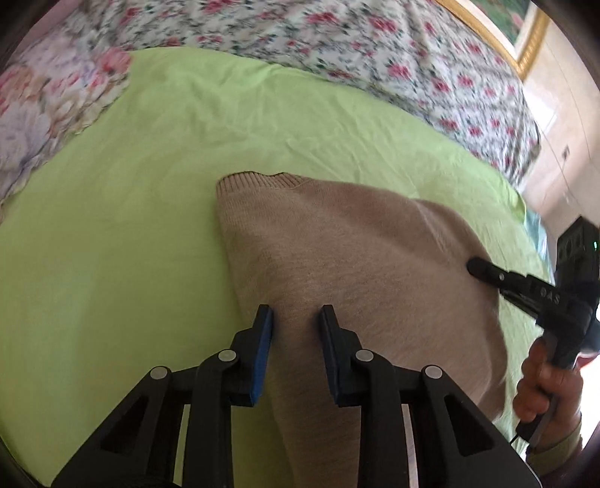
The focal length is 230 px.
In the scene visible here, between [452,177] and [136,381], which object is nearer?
[136,381]

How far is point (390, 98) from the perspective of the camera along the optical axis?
364 mm

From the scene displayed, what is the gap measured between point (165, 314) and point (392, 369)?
0.15 m

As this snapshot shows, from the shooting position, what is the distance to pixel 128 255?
154 mm

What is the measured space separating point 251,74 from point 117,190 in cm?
28.5

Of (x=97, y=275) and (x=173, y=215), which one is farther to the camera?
(x=173, y=215)

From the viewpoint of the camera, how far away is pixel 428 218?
0.20 meters

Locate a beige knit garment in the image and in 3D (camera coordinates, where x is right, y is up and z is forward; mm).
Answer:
(356, 255), at (43, -3, 159)

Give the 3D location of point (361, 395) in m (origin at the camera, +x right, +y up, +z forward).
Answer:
(0.022, -0.048, 0.064)

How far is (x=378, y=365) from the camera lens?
7.1 cm

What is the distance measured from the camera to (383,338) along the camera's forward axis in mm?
123

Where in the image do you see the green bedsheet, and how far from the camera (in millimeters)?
(131,225), 169 millimeters

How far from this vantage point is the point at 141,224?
17.2 centimetres

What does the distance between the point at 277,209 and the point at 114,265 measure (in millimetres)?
143

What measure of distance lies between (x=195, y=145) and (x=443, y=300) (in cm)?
30.9

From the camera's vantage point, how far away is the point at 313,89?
33.3 centimetres

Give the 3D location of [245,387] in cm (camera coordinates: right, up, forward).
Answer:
(-1.6, -4.5, 6.6)

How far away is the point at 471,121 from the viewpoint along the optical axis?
37.9 cm

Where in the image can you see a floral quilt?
(375, 49)
